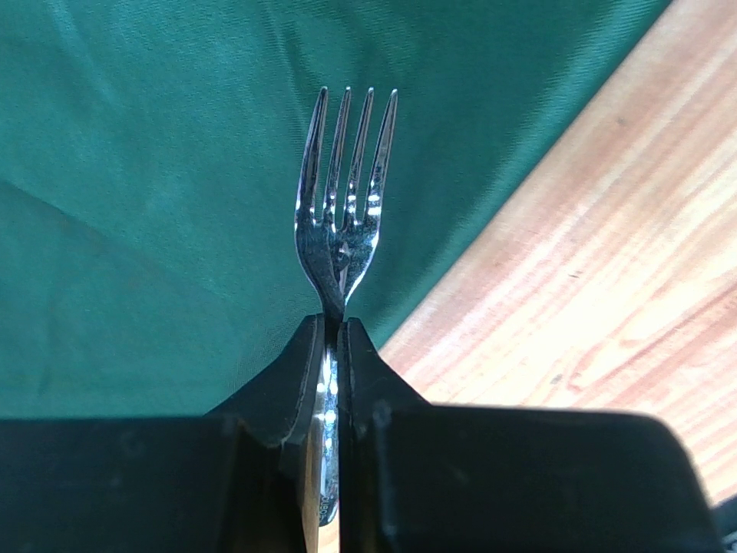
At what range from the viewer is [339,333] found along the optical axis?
130mm

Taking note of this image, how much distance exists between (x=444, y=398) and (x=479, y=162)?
9.1 cm

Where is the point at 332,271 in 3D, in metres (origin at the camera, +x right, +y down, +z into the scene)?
(-0.010, -0.001, 0.135)

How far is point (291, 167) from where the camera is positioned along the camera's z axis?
0.155 meters

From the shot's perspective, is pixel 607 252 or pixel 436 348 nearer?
pixel 607 252

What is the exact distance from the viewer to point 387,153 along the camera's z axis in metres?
0.144

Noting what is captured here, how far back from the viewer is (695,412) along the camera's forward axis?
17.5cm

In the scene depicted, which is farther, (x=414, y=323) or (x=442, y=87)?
(x=414, y=323)

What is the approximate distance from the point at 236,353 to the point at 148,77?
0.345 feet

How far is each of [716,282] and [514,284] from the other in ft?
0.185

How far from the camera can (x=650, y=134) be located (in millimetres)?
136

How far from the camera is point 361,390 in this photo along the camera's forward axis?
9.0 cm

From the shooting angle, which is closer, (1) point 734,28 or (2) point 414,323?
(1) point 734,28

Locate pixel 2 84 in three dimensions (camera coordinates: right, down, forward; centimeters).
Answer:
(-12.4, -6.5, 15.6)

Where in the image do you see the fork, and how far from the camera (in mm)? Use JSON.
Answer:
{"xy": [338, 246], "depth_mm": 134}

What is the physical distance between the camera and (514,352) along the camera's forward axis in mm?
175

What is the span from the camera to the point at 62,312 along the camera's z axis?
202mm

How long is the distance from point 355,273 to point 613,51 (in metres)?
0.085
